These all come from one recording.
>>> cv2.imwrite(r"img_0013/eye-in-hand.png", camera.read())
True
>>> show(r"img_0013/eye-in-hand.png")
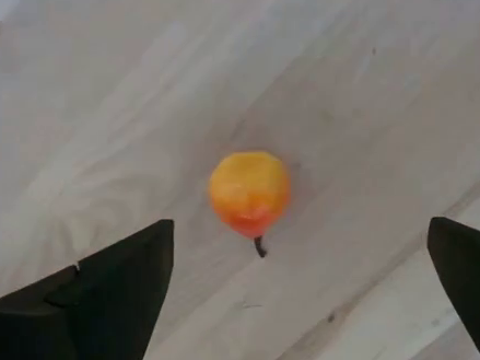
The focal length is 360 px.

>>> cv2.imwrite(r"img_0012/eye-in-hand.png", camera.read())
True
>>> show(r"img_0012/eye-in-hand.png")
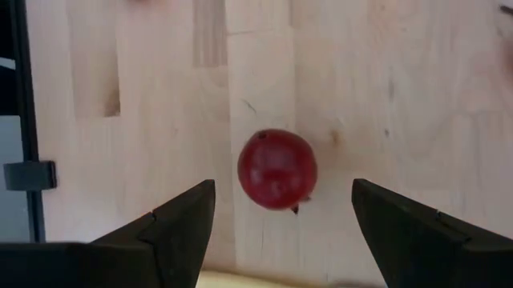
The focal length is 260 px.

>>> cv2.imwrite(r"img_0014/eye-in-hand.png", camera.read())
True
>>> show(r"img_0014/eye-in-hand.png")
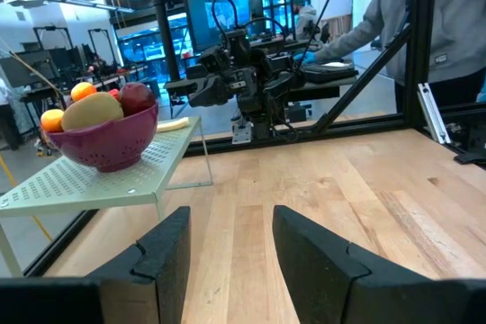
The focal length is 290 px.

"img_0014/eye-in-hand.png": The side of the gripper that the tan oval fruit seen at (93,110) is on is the left.
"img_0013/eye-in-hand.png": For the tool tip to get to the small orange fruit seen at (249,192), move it 17 millimetres to the left, 4 millimetres up and 21 millimetres forward.
